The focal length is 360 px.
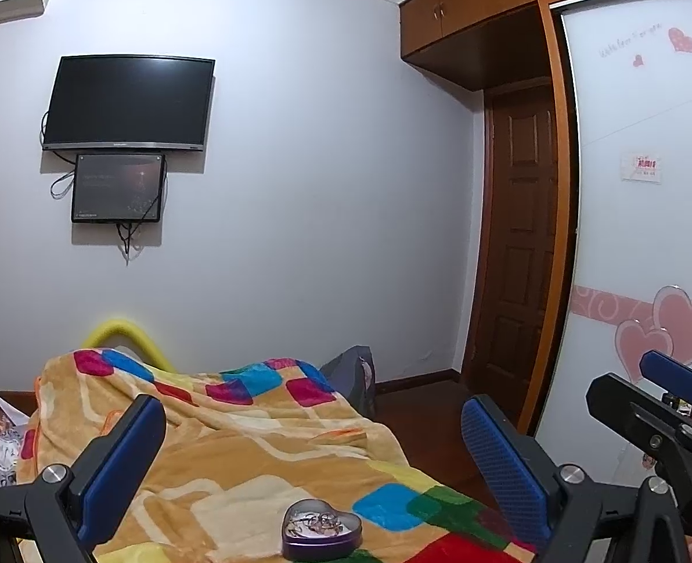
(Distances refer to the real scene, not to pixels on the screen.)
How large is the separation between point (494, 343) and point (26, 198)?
2648 millimetres

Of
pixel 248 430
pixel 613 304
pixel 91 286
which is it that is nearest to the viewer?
pixel 248 430

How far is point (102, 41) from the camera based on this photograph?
1060 mm

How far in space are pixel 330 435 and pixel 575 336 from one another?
952mm

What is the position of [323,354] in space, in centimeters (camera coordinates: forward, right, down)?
(187.2, -12.0, 38.8)

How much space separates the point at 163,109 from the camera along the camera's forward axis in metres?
1.224

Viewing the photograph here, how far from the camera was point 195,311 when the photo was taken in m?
1.504

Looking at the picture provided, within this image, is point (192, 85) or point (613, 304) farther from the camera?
point (192, 85)

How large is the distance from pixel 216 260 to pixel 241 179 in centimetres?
38.0

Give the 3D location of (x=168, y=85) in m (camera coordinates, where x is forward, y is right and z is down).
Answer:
(1.211, -0.729, -0.847)

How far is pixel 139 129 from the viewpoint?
1190mm

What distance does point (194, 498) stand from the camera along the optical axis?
0.404 meters

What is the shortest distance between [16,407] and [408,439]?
1665 millimetres

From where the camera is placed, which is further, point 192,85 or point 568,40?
point 192,85

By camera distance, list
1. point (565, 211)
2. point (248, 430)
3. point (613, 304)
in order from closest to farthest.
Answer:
point (248, 430), point (613, 304), point (565, 211)

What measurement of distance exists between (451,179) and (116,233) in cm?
191.2

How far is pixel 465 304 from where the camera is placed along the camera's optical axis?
2.342m

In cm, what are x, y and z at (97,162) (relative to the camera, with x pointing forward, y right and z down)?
(112.5, -98.5, -49.7)

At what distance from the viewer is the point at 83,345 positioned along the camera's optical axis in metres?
1.244

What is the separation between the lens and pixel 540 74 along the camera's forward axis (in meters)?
1.630

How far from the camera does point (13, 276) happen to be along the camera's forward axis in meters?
1.038

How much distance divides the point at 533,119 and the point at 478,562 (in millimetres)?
2211

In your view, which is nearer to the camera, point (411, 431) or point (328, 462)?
point (328, 462)
